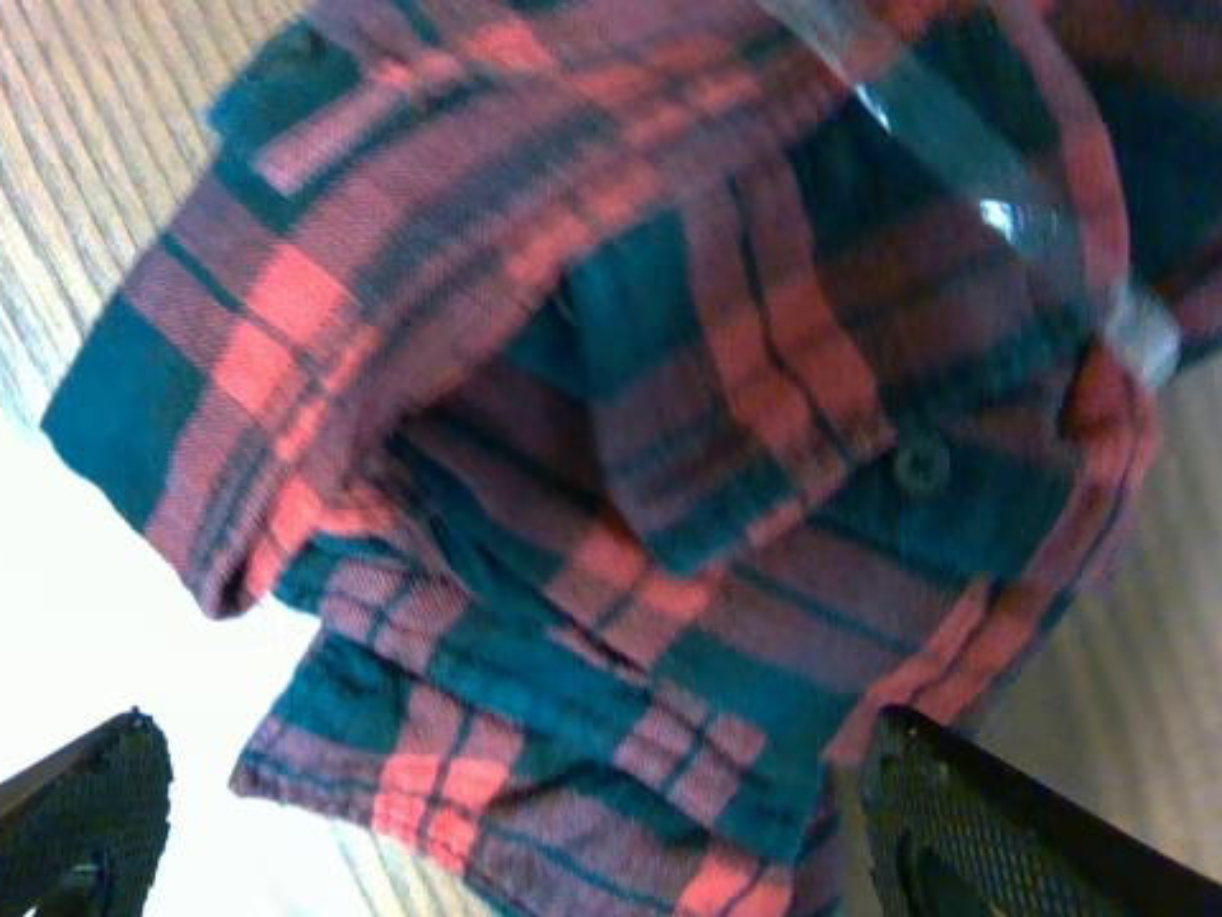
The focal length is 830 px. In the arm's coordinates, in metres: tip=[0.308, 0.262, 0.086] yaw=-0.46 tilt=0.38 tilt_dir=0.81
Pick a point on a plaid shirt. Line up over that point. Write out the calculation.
Plaid shirt: at (579, 378)
Spot straight below the gripper: (450, 592)
Gap right in the image ≈ 0.021 m
Gap up in the image ≈ 0.044 m
Image right, in the arm's axes = (cos(yaw), sin(yaw)) = (cos(-0.46), sin(-0.46)) = (0.896, -0.444)
Image up, in the arm's axes = (-sin(yaw), cos(yaw)) = (0.444, 0.896)
Move = gap right × image right + gap up × image up = 0.021 × (0.896, -0.444) + 0.044 × (0.444, 0.896) = (0.038, 0.030) m
Target = tip + move = (0.308, 0.262) + (0.038, 0.030) = (0.346, 0.292) m
Length of the move = √(0.038² + 0.030²) = 0.048 m
Already lined up (within 0.02 m)? 0.048 ≥ 0.02, so no
